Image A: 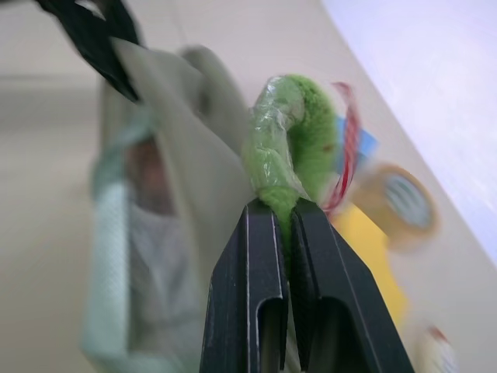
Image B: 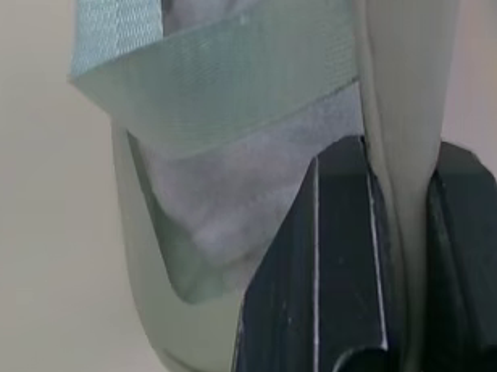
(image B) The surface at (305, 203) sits 7.0 centimeters from the camera.
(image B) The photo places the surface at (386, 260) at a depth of 6.4 centimeters.
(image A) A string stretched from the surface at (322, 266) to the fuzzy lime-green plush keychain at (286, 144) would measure 5.1 centimeters.
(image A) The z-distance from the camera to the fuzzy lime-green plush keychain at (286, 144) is 10.4 centimeters.
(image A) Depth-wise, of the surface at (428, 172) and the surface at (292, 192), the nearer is the surface at (292, 192).
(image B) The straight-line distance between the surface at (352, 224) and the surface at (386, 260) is 0.5 centimeters.
